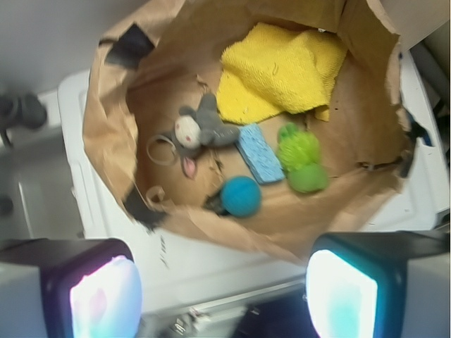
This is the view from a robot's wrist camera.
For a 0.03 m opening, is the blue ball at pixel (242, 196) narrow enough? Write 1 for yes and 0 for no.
0
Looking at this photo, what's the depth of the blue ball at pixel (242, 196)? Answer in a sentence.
The image puts the blue ball at pixel (242, 196) at a depth of 0.226 m.
